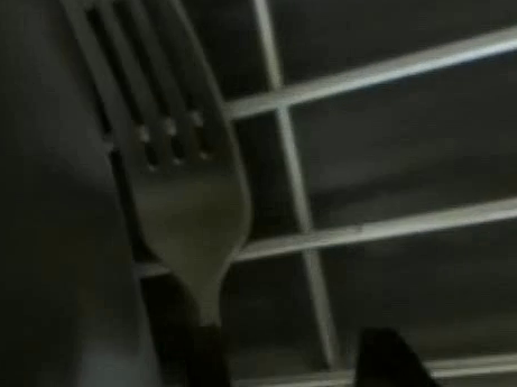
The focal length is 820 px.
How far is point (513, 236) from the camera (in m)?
0.174
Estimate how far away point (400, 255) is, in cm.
18.2
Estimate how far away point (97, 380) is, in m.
0.166
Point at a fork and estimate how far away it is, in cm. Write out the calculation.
Position in the image: (183, 174)
Opposite edges: (123, 173), (233, 136)
Apparent size = sqrt((233 - 123)**2 + (173 - 136)**2) = 116 px
Real size ~ 2.5 cm
Depth = focal length * real size / apparent size = 820 * 2.5 / 116 = 17.7 cm
